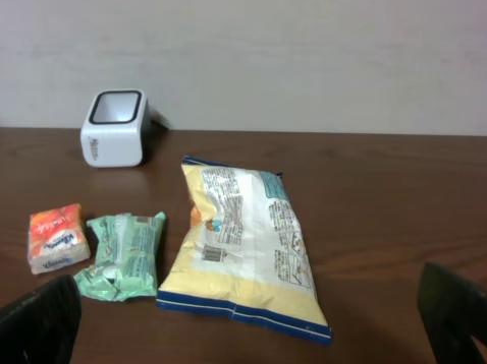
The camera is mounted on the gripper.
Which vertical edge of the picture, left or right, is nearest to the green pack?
Left.
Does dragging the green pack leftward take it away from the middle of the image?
Yes.
